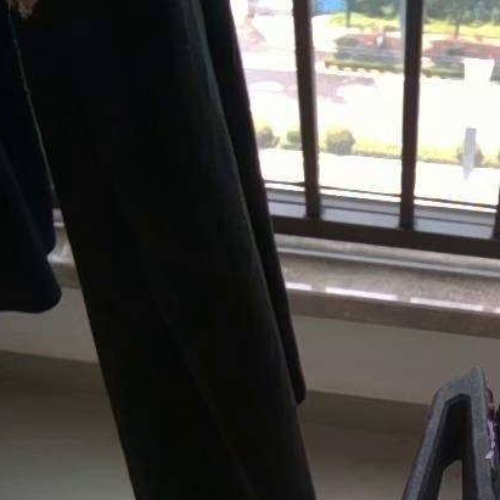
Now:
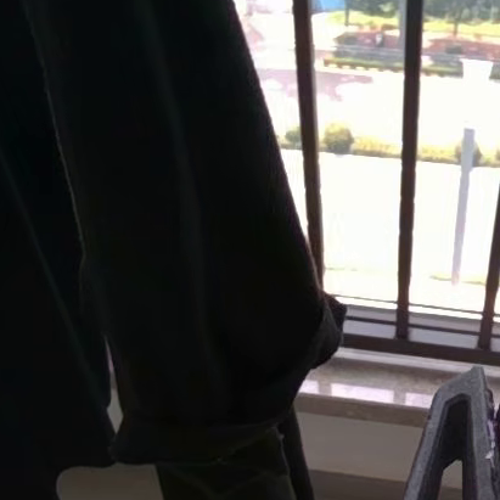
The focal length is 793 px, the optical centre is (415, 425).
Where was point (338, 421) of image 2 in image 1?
[335, 324]
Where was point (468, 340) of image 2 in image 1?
[482, 230]
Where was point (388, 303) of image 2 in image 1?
[391, 196]
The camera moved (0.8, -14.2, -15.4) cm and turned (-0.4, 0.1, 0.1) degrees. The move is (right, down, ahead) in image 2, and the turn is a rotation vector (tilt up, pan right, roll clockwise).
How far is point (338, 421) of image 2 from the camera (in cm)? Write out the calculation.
Match in image 1: (335, 324)
Lens distortion: small
Corrected for the turn = (335, 324) rotated by (0.4, -0.1, -0.1) degrees = (333, 318)
Shift in y = 318 - 421 = -103 px
Pixels from centre = 318 - 425 = -107 px
Depth = (focal length * move down - pixels from centre * move ahead) / shift = (793 * (-14.2) - (-107) * (-15.4)) / (-103) = (-11260.6 - 1647.8) / (-103) = -12908.4 / (-103) = 125.3 cm
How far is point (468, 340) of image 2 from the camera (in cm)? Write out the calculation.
Match in image 1: (482, 230)
Lens distortion: small
Corrected for the turn = (482, 230) rotated by (0.4, -0.1, -0.1) degrees = (480, 224)
Shift in y = 224 - 340 = -116 px
Pixels from centre = 224 - 425 = -201 px
Depth = (focal length * move down - pixels from centre * move ahead) / shift = (793 * (-14.2) - (-201) * (-15.4)) / (-116) = (-11260.6 - 3095.4) / (-116) = -14356 / (-116) = 123.8 cm
